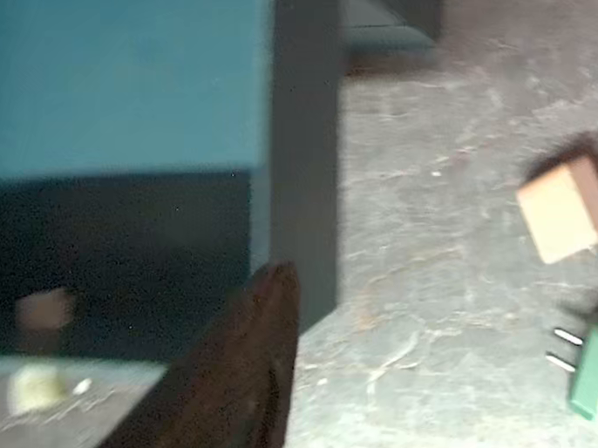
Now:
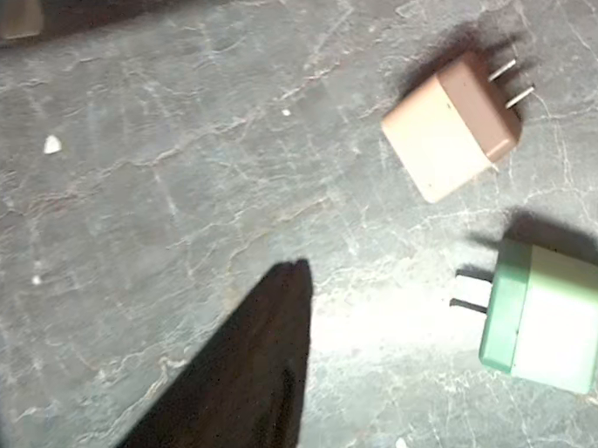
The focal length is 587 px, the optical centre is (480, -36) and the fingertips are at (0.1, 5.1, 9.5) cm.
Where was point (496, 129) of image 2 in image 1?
out of view
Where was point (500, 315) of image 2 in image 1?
[589, 371]
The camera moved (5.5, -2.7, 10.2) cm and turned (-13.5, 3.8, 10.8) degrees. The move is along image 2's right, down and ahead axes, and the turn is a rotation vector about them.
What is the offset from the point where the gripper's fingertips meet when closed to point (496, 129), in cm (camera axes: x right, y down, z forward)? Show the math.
Same point in image 1: out of view, so can't triangulate
Estimated depth ≈ 23.7 cm
Right of the camera ≈ 0.7 cm
Down from the camera ≈ 6.2 cm
From the fingertips = (right, down, depth) - fingertips = (0.7, 6.2, 23.7) - (0.1, 5.1, 9.5) = (0.6, 1.1, 14.2) cm
Between the fingers? no
